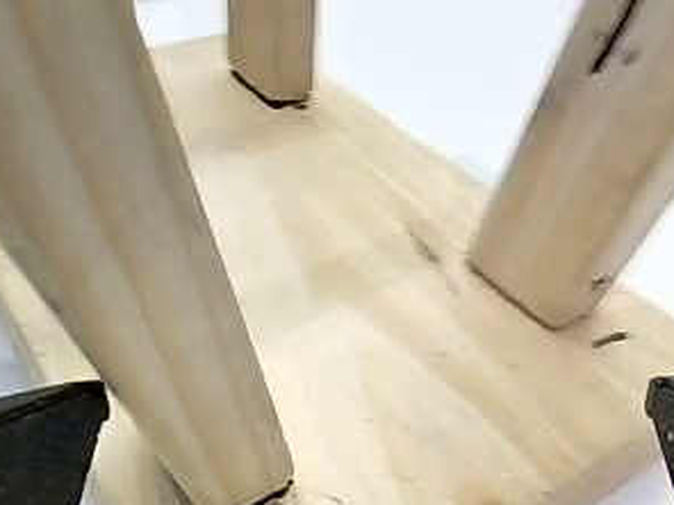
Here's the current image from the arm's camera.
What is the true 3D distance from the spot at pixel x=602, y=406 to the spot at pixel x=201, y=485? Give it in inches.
Around 3.8 in
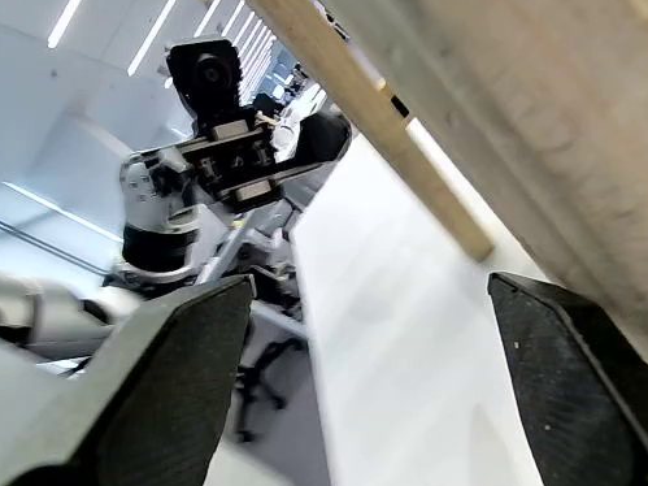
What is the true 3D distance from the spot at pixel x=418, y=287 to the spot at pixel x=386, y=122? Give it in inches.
Around 5.3 in
